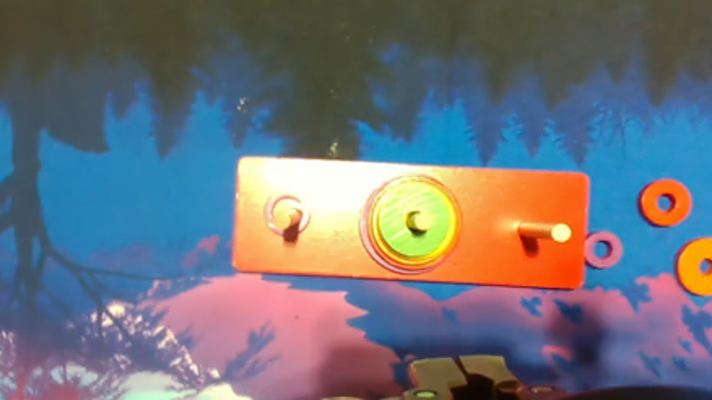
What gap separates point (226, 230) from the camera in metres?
0.382

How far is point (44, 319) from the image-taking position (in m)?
0.379

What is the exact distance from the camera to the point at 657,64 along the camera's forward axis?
0.391m

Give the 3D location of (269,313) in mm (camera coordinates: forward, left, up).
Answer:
(382, 46, -59)

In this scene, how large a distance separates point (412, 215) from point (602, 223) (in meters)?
0.115

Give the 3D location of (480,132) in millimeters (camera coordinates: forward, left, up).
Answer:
(388, -65, 35)

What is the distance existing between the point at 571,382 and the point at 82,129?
0.287m

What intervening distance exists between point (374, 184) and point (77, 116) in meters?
0.160

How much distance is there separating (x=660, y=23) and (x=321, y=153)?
0.189m

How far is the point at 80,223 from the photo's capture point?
1.250ft

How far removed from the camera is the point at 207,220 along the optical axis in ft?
1.254

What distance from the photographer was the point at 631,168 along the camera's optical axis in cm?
38.9

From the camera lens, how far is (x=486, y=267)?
37.8cm

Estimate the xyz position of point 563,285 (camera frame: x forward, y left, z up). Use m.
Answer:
(0.378, -0.105, -0.043)

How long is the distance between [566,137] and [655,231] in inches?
2.64

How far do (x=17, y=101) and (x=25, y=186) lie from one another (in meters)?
0.044

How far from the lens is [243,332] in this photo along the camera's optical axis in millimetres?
381

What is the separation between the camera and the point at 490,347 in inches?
15.17
